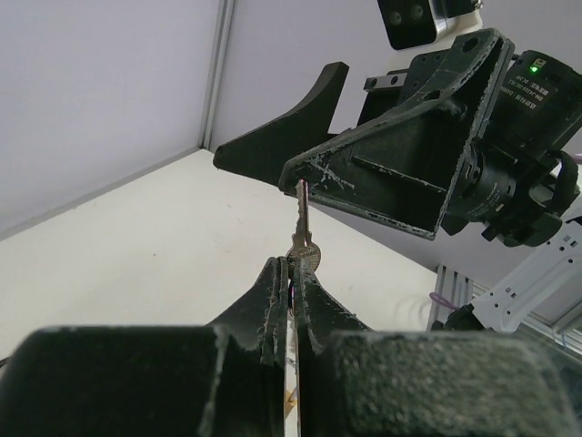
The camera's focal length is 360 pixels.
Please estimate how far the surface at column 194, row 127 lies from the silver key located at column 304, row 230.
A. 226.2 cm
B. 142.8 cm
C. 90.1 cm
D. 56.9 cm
C.
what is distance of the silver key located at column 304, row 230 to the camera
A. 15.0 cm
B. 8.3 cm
A.
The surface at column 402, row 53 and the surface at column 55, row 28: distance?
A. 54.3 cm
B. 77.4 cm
A.
